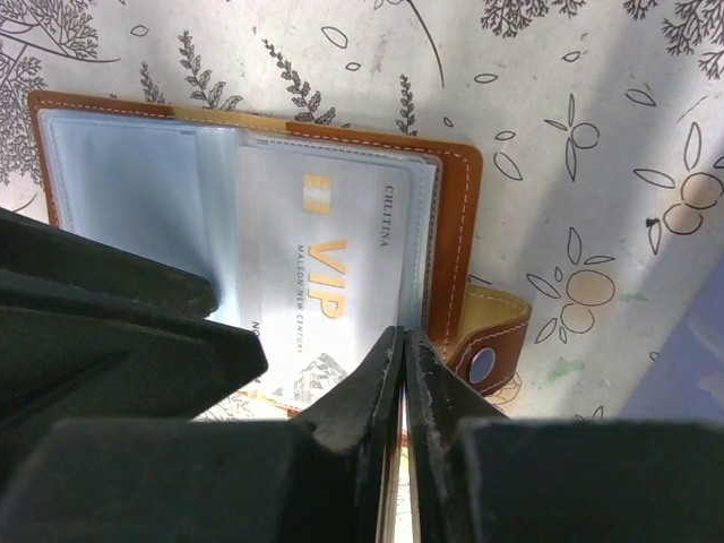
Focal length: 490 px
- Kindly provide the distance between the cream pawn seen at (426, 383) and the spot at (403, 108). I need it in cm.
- I don't see any cream pawn in this image.
- Range to the pale card printed VIP? I need it in cm.
- Roughly 14.9 cm.
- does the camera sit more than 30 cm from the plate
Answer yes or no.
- I don't see a plate.
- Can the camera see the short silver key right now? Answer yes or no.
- No.
- Let me know whether the spot at (216, 350) is farther from the camera than 7 cm. Answer yes or no.
- Yes.
